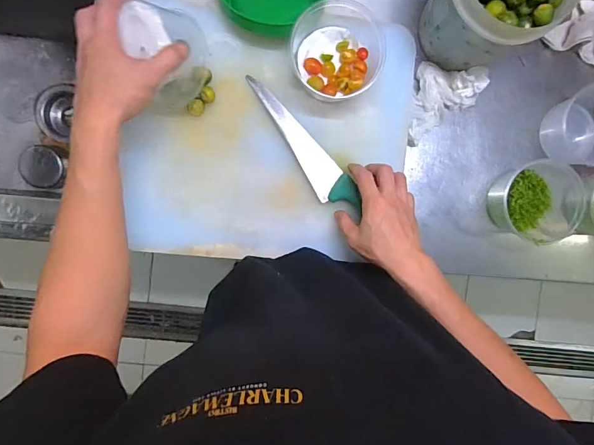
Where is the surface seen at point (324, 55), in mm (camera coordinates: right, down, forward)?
(36, -222, 499)

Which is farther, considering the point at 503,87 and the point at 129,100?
the point at 503,87

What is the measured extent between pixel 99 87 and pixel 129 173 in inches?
5.75

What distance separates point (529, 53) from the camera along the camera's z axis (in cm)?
55.0

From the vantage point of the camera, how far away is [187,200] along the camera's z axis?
1.687 ft

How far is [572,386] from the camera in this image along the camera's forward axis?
1.409m

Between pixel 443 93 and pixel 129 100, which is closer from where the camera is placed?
pixel 129 100

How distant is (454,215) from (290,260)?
0.269m

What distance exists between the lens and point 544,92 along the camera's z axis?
55.4 cm

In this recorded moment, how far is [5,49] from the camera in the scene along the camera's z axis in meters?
0.743

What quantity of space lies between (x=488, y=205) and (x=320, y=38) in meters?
0.343

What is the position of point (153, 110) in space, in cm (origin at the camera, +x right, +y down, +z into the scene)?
(-18.2, -14.3, 48.6)

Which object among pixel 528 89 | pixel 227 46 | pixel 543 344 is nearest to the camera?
pixel 227 46

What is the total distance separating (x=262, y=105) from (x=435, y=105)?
24.7 centimetres

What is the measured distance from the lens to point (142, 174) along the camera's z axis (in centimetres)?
50.0

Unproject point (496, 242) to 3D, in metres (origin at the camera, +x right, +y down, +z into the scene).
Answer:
(0.309, 0.031, 0.569)

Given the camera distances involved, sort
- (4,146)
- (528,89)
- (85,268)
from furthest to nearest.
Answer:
(4,146) > (528,89) > (85,268)

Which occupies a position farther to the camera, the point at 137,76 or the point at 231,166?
the point at 231,166

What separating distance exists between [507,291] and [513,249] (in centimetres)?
92.8

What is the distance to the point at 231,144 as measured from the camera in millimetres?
512

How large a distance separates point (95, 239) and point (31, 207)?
0.247 m

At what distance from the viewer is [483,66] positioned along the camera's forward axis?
50.1 cm

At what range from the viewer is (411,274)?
16.62 inches
